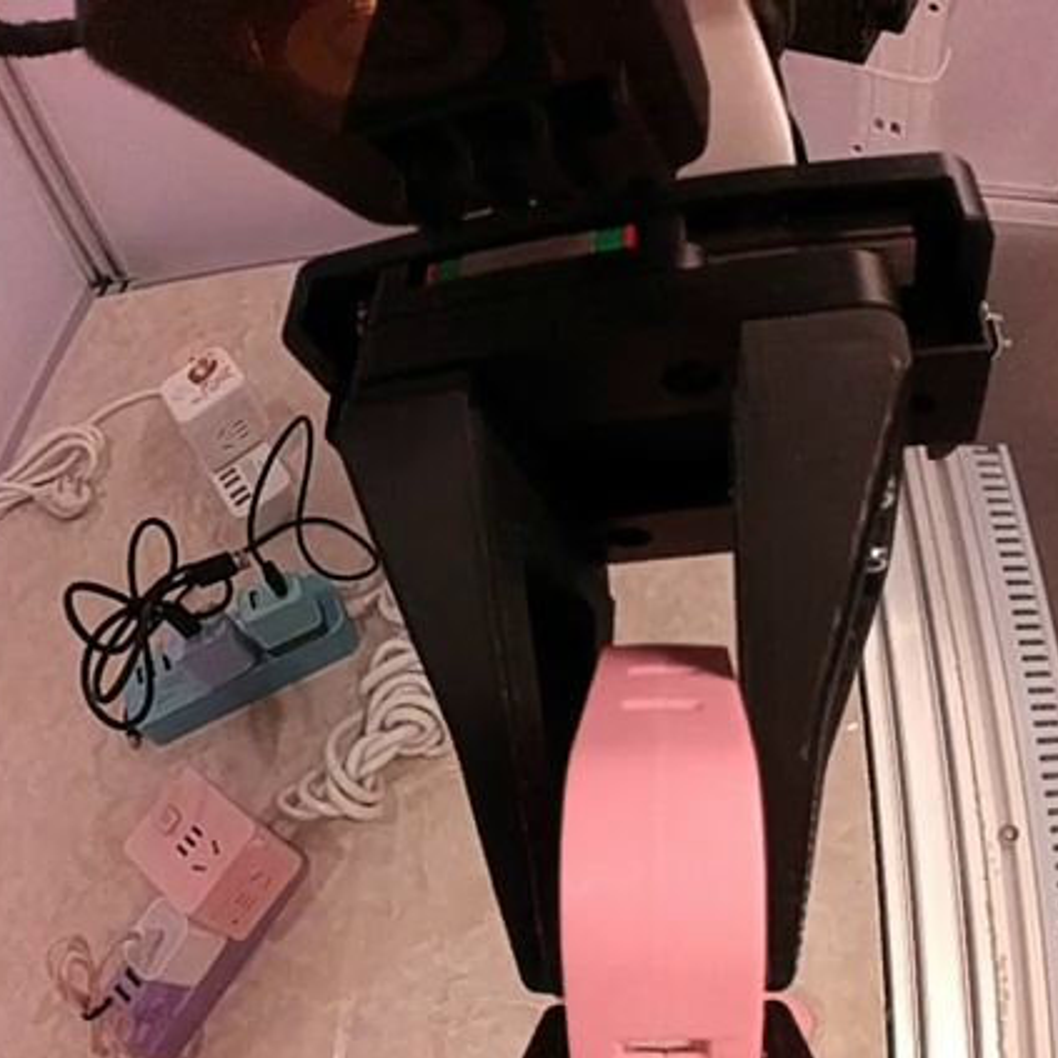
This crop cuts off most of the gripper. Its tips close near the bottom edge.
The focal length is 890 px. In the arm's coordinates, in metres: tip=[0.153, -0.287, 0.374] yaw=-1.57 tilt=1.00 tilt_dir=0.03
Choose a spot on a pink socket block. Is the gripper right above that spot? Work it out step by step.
Pink socket block: pixel (661, 851)
Spot straight below the gripper: (661, 1039)
Error right in the picture ≈ 0.002 m
Error up in the picture ≈ 0.014 m
Picture right, in the arm's axes = (cos(yaw), sin(yaw)) = (cos(-1.57), sin(-1.57)) = (0.001, -1.000)
Picture up, in the arm's axes = (-sin(yaw), cos(yaw)) = (1.000, 0.001)
Move = error right * picture right + error up * picture up = 0.002 * (0.001, -1.000) + 0.014 * (1.000, 0.001) = (0.014, -0.002) m
New position = tip + move = (0.153, -0.287) + (0.014, -0.002) = (0.167, -0.289) m
Length of the move = sqrt(0.014^2 + (-0.002)^2) = 0.014 m
Lined up (within 0.02 m)? 0.014 < 0.02, so yes
